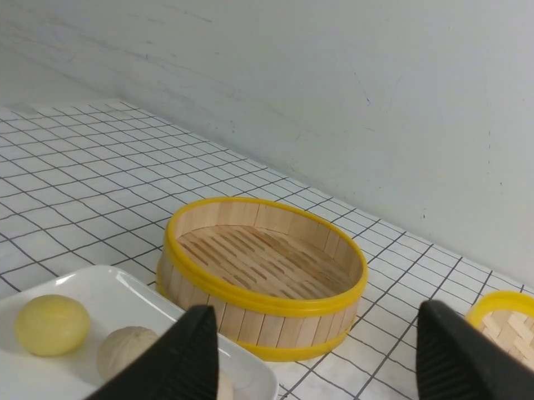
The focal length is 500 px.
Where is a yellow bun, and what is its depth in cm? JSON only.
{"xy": [52, 324], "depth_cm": 39.6}
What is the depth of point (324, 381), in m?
0.469
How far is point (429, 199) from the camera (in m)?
0.822
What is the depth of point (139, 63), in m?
1.091
